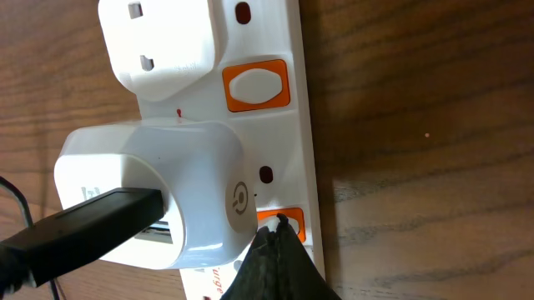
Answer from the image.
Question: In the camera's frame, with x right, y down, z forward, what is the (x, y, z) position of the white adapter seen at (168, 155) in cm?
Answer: [-2.6, 0.2, 7.3]

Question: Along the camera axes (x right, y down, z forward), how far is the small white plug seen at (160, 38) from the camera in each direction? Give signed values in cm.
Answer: [-3.6, -3.8, 9.4]

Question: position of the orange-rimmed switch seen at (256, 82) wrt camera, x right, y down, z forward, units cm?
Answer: [-0.3, -2.2, 9.1]

